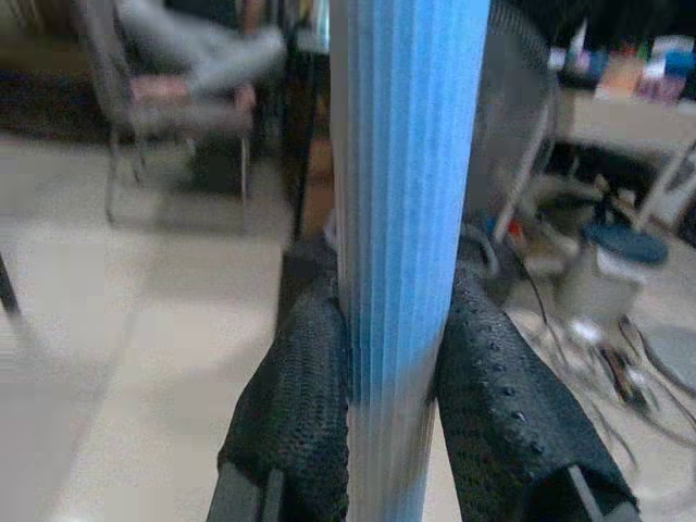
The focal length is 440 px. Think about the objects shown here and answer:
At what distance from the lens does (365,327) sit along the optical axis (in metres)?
0.077

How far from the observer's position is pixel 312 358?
68 millimetres

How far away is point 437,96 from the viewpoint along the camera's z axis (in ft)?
0.197

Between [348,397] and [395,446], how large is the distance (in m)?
0.015

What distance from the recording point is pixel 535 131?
3.118 ft

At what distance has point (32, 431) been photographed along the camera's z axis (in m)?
0.864

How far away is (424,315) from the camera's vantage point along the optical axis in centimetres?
7.5

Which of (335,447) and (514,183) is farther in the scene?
(514,183)

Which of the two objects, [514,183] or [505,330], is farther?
[514,183]

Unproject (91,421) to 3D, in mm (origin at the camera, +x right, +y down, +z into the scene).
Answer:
(-536, 328, 898)

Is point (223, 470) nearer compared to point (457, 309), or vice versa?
point (223, 470)

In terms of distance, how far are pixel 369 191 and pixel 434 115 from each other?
1.4cm

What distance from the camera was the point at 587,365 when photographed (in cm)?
132.4

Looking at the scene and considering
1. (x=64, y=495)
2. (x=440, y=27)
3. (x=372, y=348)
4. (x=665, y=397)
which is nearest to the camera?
(x=440, y=27)

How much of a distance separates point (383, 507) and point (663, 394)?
1512mm

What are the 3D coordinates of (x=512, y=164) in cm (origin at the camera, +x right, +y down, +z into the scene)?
(34.9, -21.1, 96.7)

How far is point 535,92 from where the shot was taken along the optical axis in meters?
0.933

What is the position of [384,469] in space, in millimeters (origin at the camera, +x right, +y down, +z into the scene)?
(7, 45, 96)

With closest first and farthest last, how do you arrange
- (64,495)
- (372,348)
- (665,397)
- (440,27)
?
(440,27)
(372,348)
(64,495)
(665,397)

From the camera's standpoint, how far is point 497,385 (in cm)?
6.4

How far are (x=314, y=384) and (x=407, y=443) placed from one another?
0.039 metres

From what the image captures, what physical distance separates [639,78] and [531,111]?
2.133 ft
